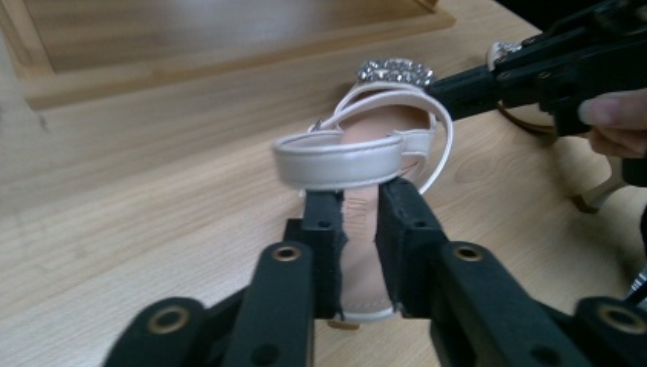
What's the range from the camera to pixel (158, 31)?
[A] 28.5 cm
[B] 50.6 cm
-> [A] 28.5 cm
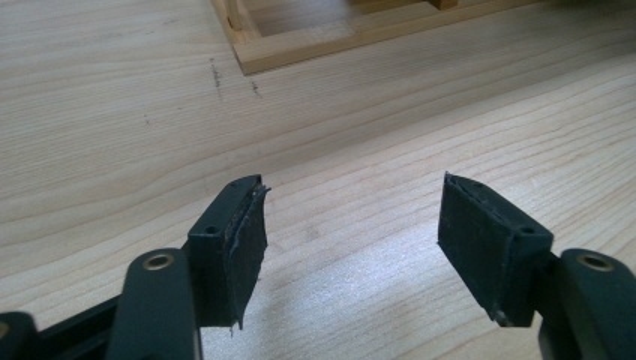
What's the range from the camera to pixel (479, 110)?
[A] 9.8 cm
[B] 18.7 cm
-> [B] 18.7 cm
